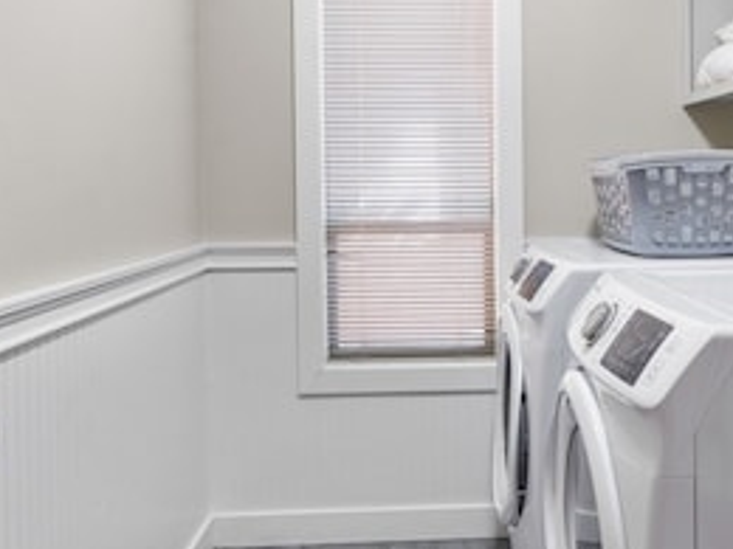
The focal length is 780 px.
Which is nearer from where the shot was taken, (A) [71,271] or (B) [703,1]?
(A) [71,271]

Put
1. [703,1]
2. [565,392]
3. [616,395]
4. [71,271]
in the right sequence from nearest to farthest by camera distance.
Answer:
1. [616,395]
2. [565,392]
3. [71,271]
4. [703,1]

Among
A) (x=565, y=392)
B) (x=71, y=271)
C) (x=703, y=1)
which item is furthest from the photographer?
(x=703, y=1)

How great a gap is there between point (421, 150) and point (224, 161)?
0.64m

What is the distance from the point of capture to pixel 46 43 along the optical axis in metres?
1.49

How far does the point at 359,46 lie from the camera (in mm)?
2516

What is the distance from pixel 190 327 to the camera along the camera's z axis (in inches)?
98.2

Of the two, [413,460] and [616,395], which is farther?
[413,460]

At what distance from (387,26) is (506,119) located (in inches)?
19.5

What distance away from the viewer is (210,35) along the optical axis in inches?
99.8

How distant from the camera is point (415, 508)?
267 cm

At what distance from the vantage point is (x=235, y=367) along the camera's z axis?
2680mm

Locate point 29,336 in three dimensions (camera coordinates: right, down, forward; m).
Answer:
(-0.56, 0.09, 1.45)

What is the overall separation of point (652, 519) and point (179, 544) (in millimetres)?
1732

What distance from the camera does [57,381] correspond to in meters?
1.59

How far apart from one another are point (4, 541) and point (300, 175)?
1.43 meters

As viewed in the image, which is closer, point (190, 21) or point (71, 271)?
point (71, 271)

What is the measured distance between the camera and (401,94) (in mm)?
2533

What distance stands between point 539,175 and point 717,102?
2.07 feet

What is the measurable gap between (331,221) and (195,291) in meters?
0.47

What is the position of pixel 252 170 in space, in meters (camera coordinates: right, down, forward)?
(-0.36, -0.35, 2.61)

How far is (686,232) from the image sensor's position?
1888 mm

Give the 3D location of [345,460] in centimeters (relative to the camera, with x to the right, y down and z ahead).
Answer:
(-5, 59, 269)
